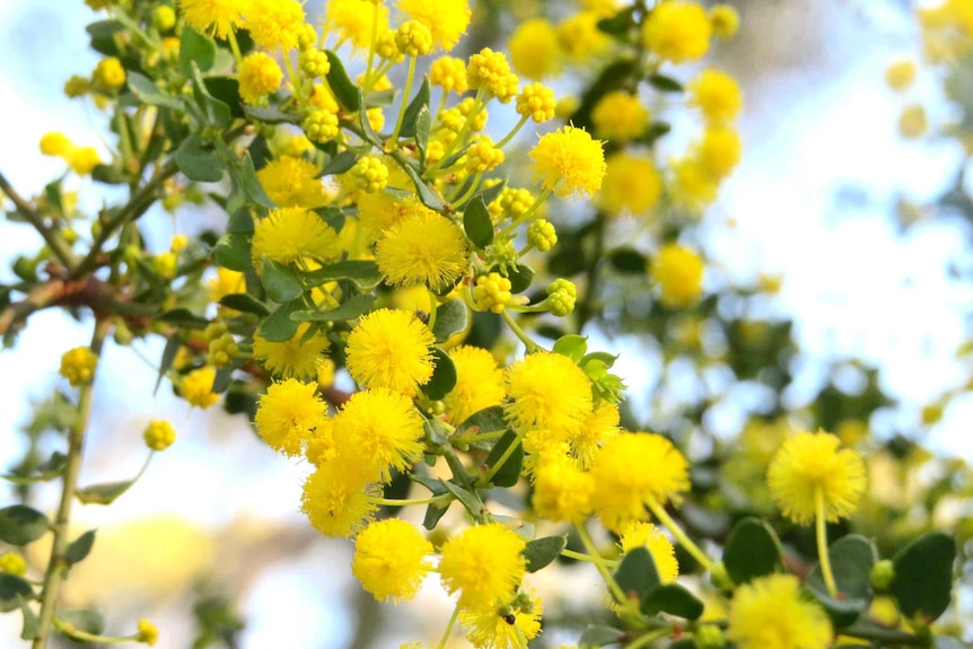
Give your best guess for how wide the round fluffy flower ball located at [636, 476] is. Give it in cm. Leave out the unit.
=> 1.1
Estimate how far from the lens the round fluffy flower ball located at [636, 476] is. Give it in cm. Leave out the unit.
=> 16.0
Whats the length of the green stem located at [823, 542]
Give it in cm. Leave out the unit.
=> 1.2
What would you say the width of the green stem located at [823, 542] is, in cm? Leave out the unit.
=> 0.1
